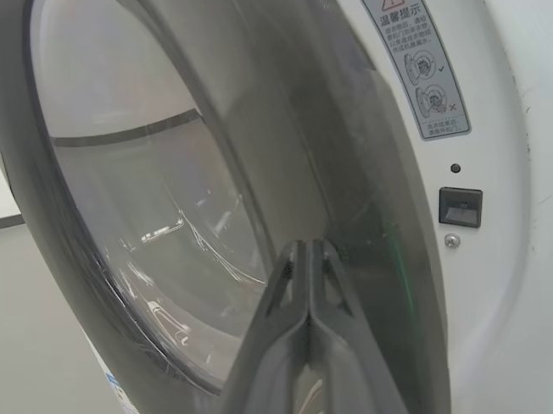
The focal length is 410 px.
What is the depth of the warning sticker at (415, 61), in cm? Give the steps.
Actual size ≈ 2.6 cm
Opposite edges: (397, 69), (444, 49)
Size in the image = sqrt((444 - 397)^2 + (69 - 49)^2) = 51 px
Depth = focal length * actual size / size in the image = 410 * 2.6 / 51 = 20.9 cm
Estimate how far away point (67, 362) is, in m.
0.94
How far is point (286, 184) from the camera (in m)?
0.12
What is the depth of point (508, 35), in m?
0.19
